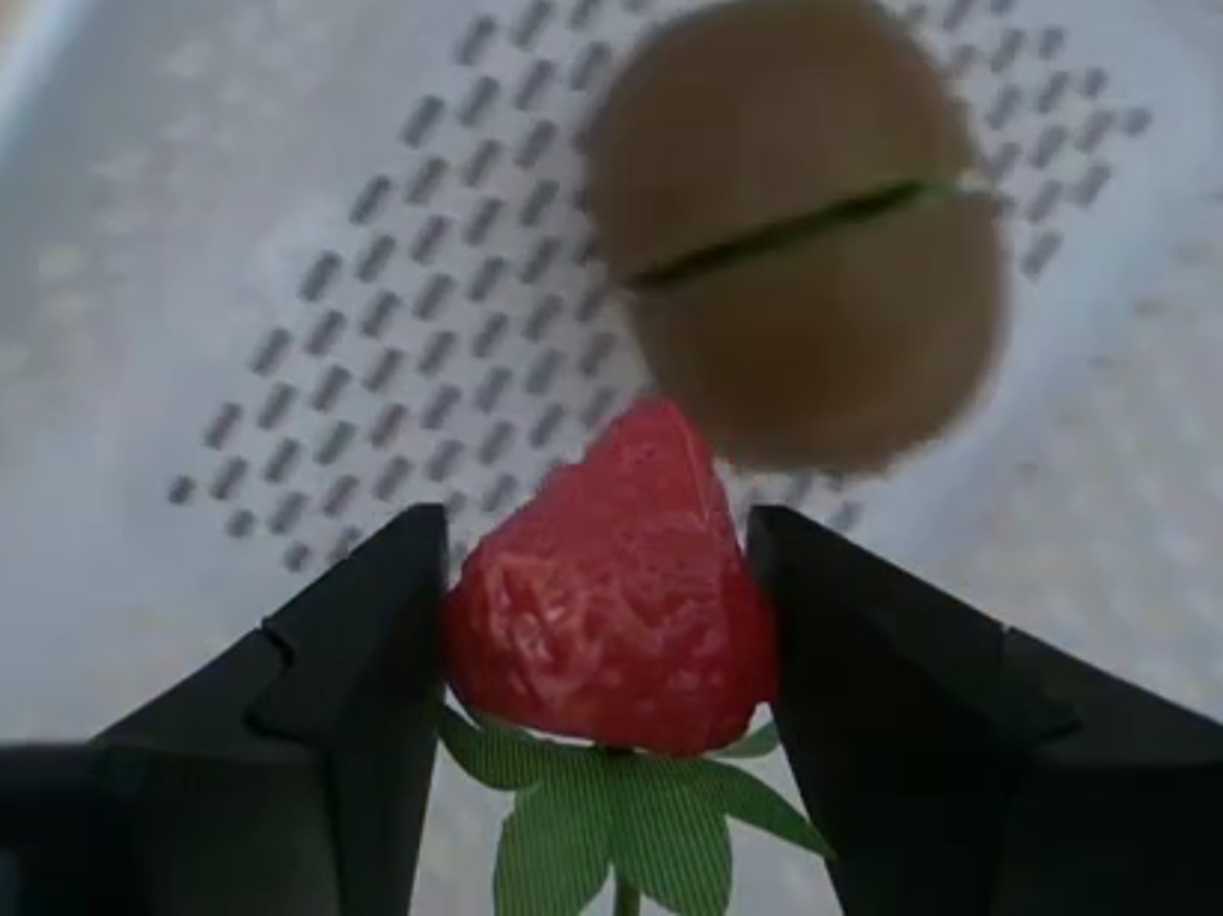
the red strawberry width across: 3 cm.
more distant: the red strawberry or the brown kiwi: The brown kiwi.
